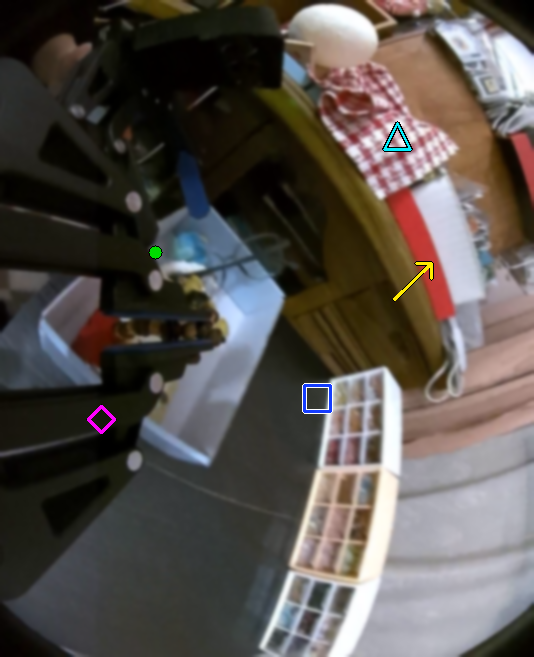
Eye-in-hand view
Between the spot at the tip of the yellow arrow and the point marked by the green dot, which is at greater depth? the spot at the tip of the yellow arrow
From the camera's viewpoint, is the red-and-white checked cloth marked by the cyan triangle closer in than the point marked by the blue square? yes
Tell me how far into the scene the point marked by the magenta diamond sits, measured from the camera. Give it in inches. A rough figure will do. 2 inches
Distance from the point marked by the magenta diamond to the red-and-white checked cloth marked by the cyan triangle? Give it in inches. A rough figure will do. 14 inches
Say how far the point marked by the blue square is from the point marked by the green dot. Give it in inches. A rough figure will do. 14 inches
